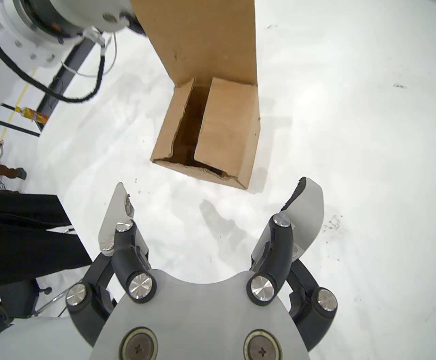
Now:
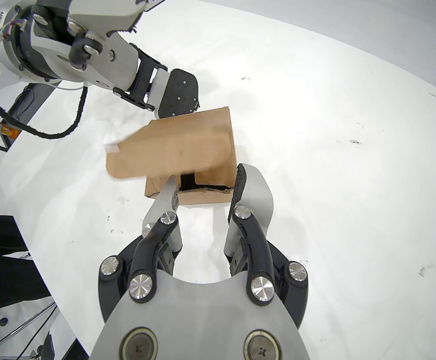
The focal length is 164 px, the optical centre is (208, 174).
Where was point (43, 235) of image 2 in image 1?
[80, 199]
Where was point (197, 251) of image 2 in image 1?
[221, 207]
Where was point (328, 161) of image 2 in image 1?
[367, 109]
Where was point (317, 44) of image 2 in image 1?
out of view
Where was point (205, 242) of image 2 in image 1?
[229, 198]
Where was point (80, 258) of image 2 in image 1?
hidden
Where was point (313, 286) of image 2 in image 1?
[347, 243]
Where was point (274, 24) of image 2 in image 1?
out of view
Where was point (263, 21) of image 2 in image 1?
out of view
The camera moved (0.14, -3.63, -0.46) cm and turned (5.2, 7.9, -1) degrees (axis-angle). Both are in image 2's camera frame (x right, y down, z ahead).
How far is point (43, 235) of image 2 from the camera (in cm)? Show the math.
In image 1: (80, 199)
Lens distortion: too large to triangulate
Estimated depth ≈ 27.0 cm
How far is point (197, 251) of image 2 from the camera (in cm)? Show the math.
In image 1: (221, 207)
Lens distortion: small
Corrected for the turn = (221, 207) rotated by (-5.2, -7.9, 1) degrees = (198, 223)
Parallax in y = 223 - 251 = -28 px
Pixels from centre = 223 - 174 = 49 px
Depth = (focal length × move down - pixels from centre × move ahead) / parallax = (164 × (-3.63) - 49 × (-0.46)) / (-28) = (-595.32 - (-22.54)) / (-28) = -572.78 / (-28) = 20.5 cm
